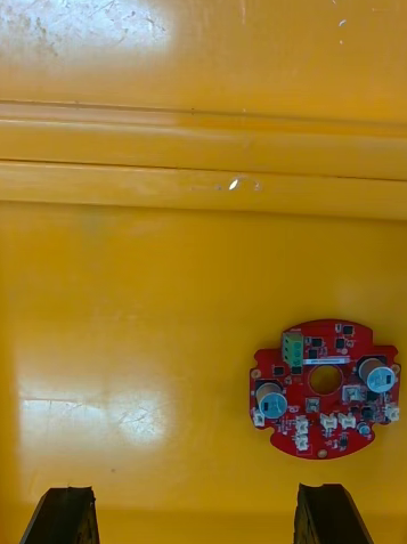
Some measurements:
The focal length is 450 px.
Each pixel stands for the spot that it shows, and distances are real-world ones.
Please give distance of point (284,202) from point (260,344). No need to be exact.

12 centimeters

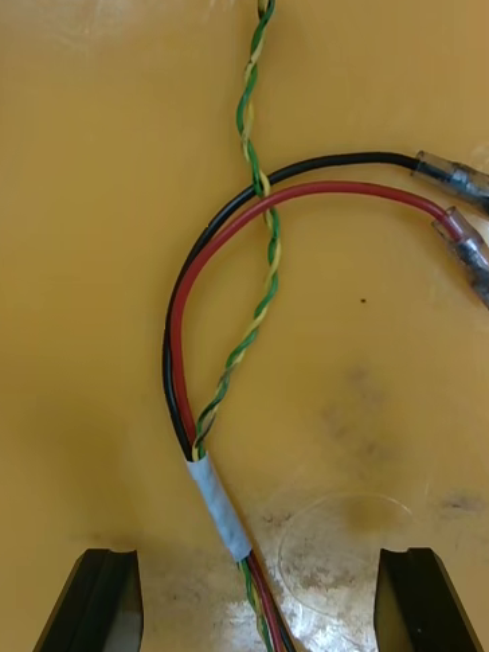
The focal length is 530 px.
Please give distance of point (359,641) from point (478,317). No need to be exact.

8 centimeters

